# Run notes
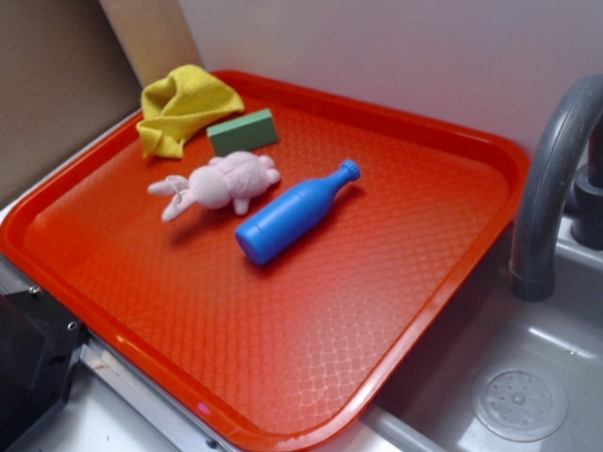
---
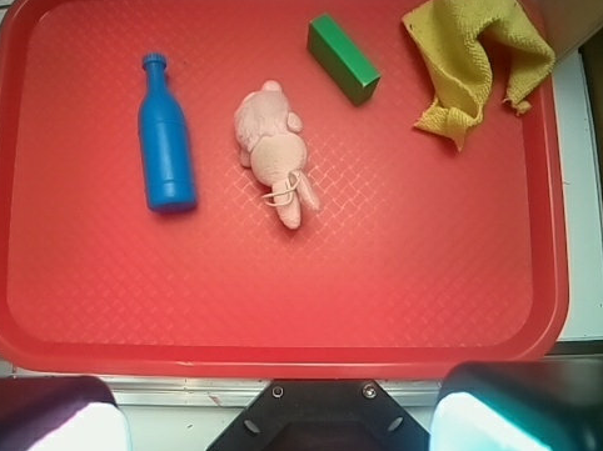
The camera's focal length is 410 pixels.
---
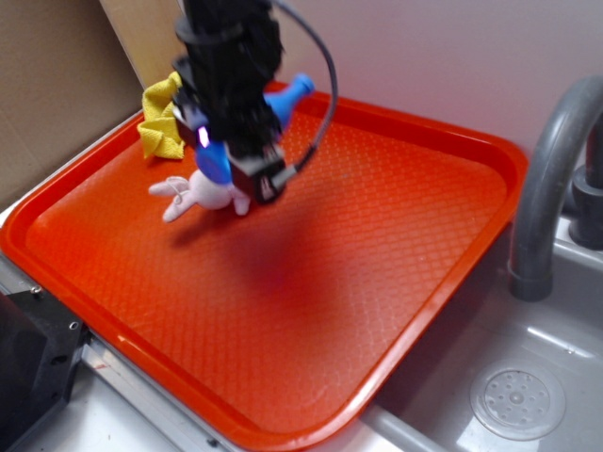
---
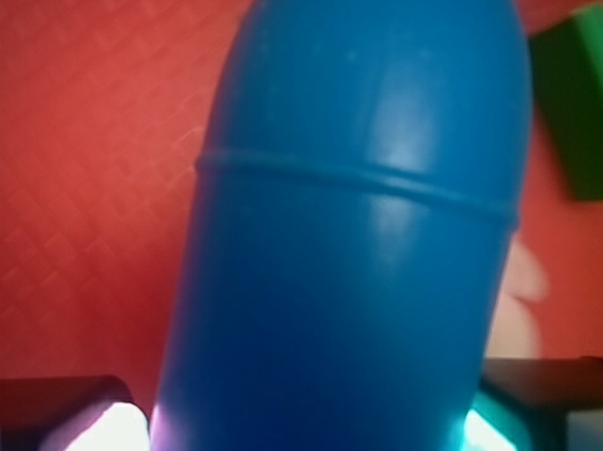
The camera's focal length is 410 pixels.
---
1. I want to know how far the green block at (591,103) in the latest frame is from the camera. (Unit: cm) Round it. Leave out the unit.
13
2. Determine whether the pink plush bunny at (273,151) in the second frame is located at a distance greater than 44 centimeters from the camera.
no
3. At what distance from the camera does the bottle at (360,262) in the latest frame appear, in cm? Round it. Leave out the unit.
5
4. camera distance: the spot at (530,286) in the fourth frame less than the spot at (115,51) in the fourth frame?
no
